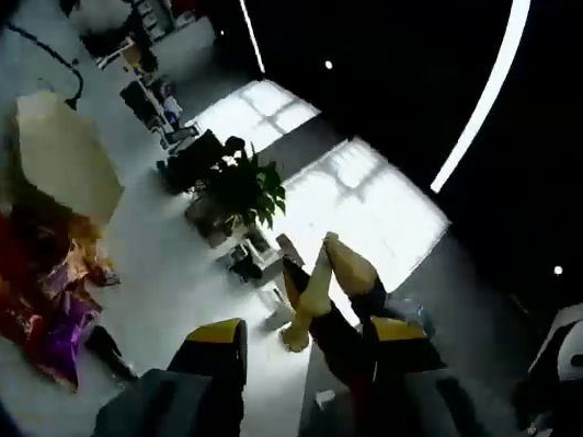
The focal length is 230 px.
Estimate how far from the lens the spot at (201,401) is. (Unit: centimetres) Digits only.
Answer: 4.7
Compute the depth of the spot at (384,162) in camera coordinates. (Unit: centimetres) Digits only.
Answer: 270.2
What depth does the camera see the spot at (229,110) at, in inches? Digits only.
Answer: 138.2
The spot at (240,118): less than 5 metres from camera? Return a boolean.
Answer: true
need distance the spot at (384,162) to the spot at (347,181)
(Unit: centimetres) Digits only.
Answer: 57.0
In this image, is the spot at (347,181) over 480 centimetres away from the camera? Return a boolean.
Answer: false
